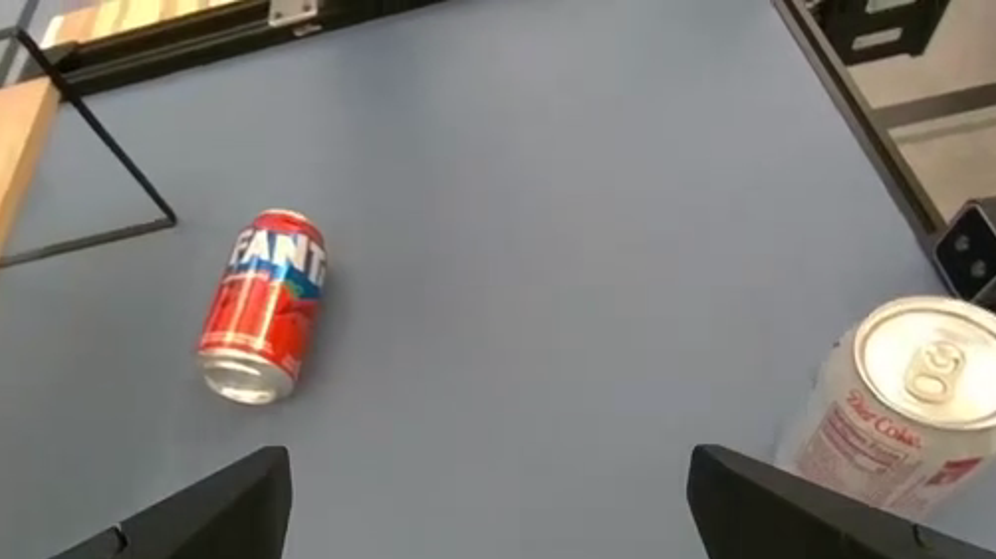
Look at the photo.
[request] For my lab report, what is the width of the red can located at (254, 339)? Use centimeters. Use a full sentence.
[reply] For the red can located at (254, 339), the width is 5.9 cm.
[request] Please estimate the real-world length of the red can located at (254, 339), taking its longest visible dimension. Use centimeters. Use a full sentence.
[reply] The length of the red can located at (254, 339) is about 12.9 cm.
[request] How far apart are the Diet Coke can located at (921, 405) and the red can located at (254, 339) in real space, point to point? Use centimeters. Use a full sentence.
[reply] A string stretched from the Diet Coke can located at (921, 405) to the red can located at (254, 339) would measure 31.9 cm.
[request] Okay, the Diet Coke can located at (921, 405) versus the red can located at (254, 339): which one's closer to the camera? Use a full sentence.
[reply] The Diet Coke can located at (921, 405) and the red can located at (254, 339) differ in depth, and the closer of them is the Diet Coke can.
